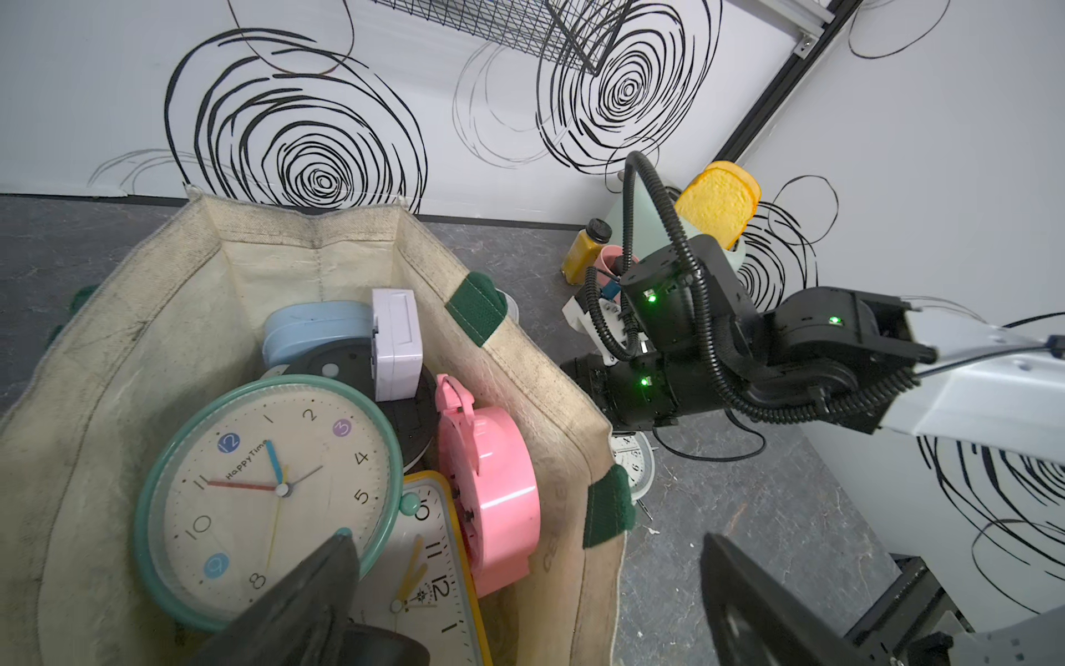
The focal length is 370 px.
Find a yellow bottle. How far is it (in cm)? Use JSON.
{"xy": [593, 237], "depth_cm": 59.9}
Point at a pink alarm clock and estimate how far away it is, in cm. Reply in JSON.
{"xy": [486, 463], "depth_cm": 21.8}
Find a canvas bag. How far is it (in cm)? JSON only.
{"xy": [161, 343], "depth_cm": 19.2}
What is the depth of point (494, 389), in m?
0.277
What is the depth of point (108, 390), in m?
0.168
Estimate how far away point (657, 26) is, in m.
0.560
